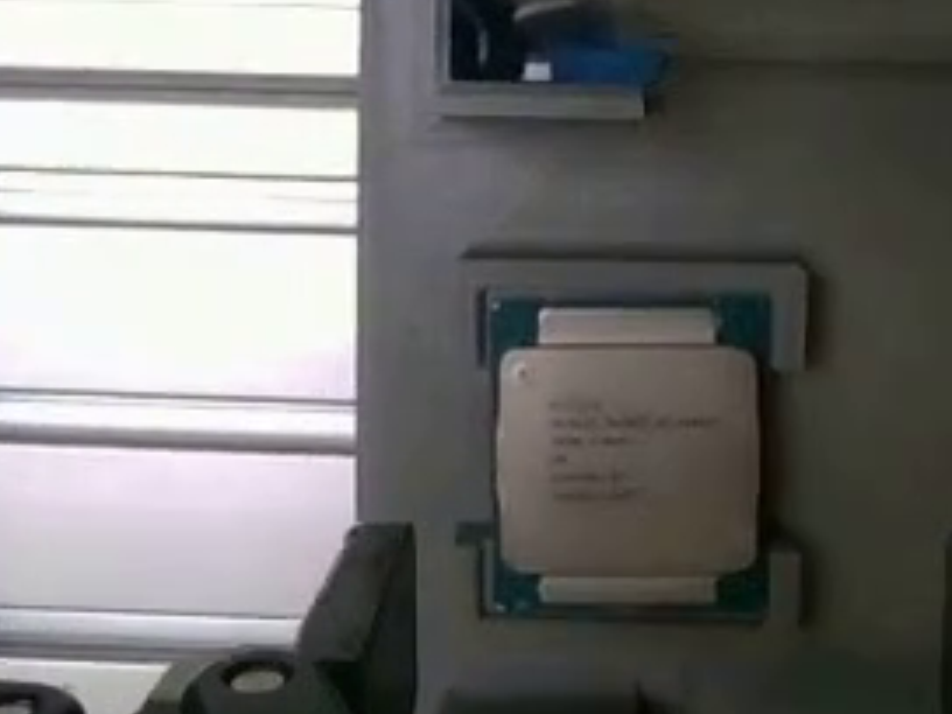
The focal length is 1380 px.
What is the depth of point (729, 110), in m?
0.234
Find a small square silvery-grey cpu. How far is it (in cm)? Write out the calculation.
Location: (624, 439)
Endpoints: (498, 463), (757, 463)
Apparent size = 757 − 498 = 259 px
Physical size ≈ 4.2 cm
Depth = focal length × physical size / apparent size = 1380 × 4.2 / 259 = 22.4 cm
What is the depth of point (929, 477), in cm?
23.6
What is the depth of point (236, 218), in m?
0.244
